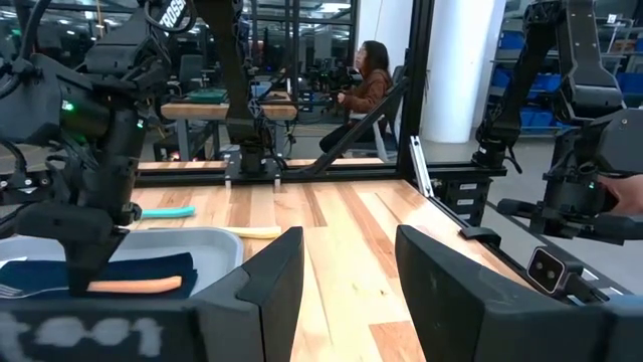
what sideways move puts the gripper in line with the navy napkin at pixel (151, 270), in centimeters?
For the navy napkin at pixel (151, 270): 23.1 centimeters to the left.

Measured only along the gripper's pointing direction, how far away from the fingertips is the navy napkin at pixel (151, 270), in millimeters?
Still 252 millimeters.

